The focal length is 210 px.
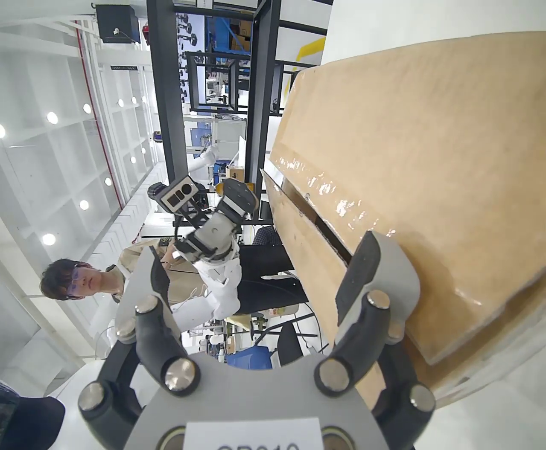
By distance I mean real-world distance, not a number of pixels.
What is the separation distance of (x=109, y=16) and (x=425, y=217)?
4.66m

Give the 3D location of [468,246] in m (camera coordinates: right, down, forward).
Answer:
(0.068, 0.008, 0.070)

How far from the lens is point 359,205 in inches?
5.00

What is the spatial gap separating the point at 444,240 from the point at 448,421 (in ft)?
1.07

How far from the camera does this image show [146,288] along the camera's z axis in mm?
83

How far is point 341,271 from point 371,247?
6.3 cm

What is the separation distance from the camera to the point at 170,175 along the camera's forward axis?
737 millimetres

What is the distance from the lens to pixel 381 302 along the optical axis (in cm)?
6.9

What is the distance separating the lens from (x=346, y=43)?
0.41 meters

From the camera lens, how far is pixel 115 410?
0.193 ft

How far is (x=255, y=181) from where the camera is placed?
0.89m

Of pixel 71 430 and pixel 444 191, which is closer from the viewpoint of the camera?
pixel 444 191

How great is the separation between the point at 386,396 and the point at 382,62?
162 mm

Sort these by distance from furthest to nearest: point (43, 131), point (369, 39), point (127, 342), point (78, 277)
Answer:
point (43, 131) > point (78, 277) > point (369, 39) > point (127, 342)

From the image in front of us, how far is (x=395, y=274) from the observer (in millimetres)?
76

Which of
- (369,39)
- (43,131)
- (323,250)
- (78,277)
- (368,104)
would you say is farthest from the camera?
(43,131)

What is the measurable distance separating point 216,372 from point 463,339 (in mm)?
86

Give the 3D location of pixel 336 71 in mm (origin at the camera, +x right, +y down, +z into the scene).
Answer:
(50, -120, 159)

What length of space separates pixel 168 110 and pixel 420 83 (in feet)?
2.57

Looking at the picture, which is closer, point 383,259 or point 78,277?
point 383,259

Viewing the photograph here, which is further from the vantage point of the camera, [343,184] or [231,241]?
[231,241]

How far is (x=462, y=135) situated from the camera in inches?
2.90

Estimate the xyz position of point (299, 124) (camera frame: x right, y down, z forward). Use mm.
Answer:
(28, -108, 225)
